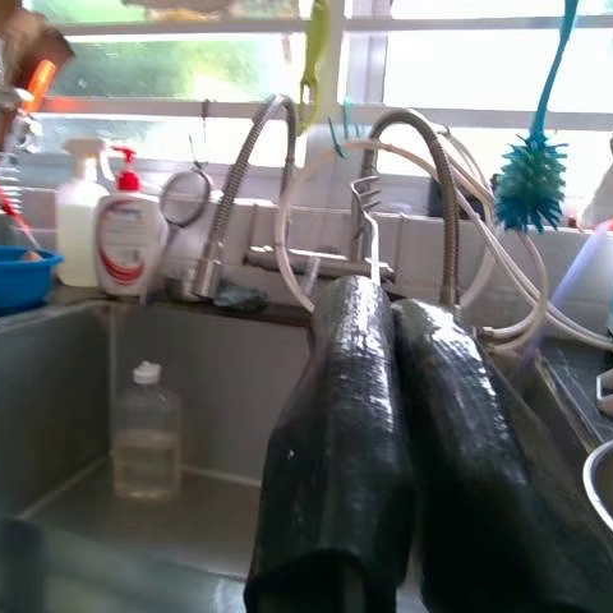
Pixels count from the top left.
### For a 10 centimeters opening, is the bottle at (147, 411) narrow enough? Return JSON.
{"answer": true}

